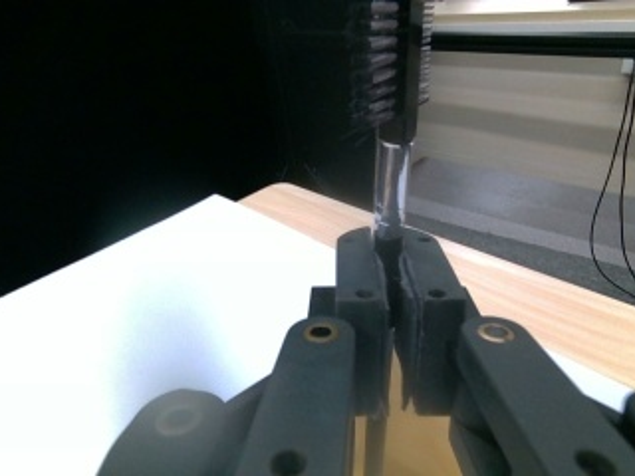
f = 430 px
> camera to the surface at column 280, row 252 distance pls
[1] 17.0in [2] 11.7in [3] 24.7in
1
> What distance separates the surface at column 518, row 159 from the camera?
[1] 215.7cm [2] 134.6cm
2
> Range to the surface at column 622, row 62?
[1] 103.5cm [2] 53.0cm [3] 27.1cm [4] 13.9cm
1
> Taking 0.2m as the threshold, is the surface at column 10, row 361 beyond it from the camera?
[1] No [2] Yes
2
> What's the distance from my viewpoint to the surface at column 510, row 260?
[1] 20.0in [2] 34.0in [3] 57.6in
3
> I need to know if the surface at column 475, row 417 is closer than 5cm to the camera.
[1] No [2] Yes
1
